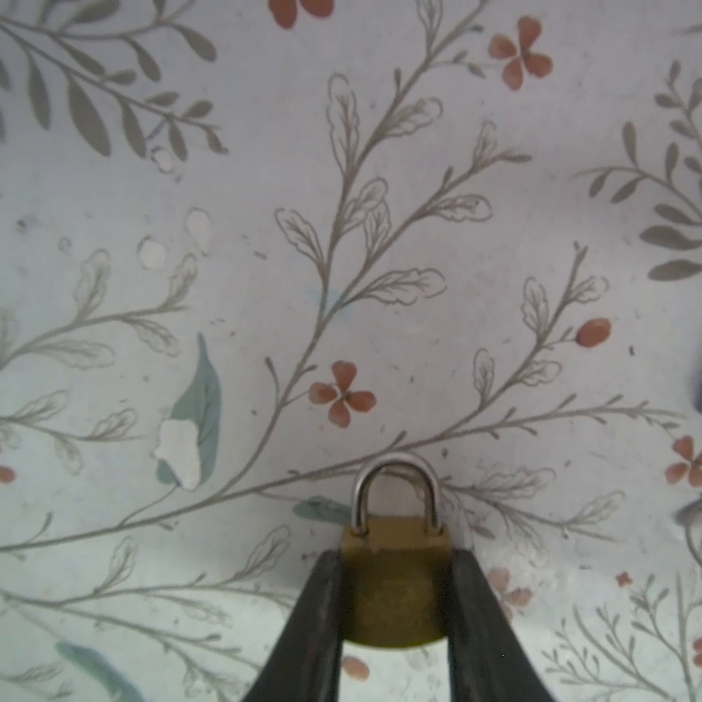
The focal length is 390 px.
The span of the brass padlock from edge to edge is 0.024 m.
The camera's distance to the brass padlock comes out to 0.083 m.
